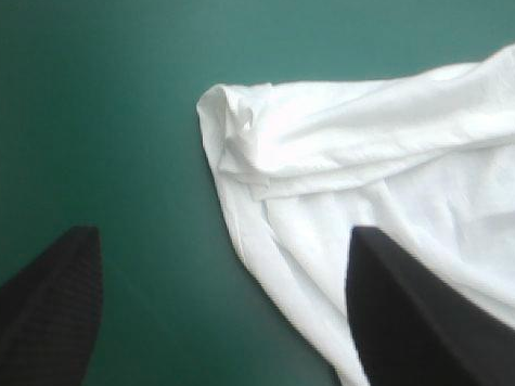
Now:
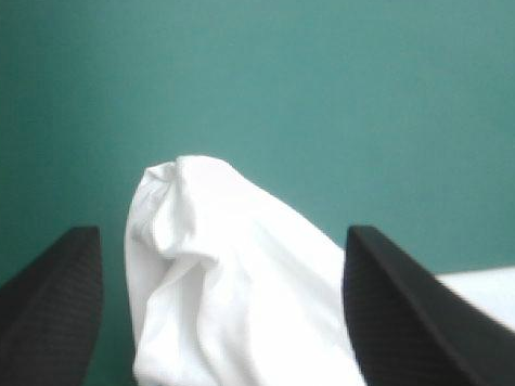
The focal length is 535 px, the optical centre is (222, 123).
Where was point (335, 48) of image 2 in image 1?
[297, 60]
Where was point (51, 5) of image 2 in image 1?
[91, 51]
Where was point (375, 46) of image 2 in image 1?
[327, 55]
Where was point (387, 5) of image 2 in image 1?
[335, 25]
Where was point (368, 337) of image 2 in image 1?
on the gripper
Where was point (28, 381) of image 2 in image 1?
on the gripper
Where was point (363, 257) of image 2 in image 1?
on the gripper
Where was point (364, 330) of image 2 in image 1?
on the gripper
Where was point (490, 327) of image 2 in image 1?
on the gripper
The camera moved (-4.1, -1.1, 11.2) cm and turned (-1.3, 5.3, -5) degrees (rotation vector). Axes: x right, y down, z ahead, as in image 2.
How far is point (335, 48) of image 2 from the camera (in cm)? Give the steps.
Match in image 1: (297, 60)
Lens distortion: small
Corrected for the turn = (297, 60) rotated by (1.3, -5.3, 5) degrees = (253, 53)
Disparity in x = 253 - 335 = -82 px
Pixels from centre = 253 - 222 = 31 px
Depth = (focal length · move right - pixels from centre · move ahead) / disparity = (535 · (-4.1) - 31 · 11.2) / (-82) = (-2193.5 - 347.2) / (-82) = -2540.7 / (-82) = 31.0 cm
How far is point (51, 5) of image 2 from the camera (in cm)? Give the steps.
Match in image 1: (91, 51)
Lens distortion: small
Corrected for the turn = (91, 51) rotated by (1.3, -5.3, 5) degrees = (44, 23)
Disparity in y = 23 - 5 = 18 px
Pixels from centre = 23 - 123 = -100 px
Depth = (focal length · move down - pixels from centre · move ahead) / disparity = (535 · (-1.1) - (-100) · 11.2) / 18 = (-588.5 - (-1120)) / 18 = 531.5 / 18 = 29.5 cm
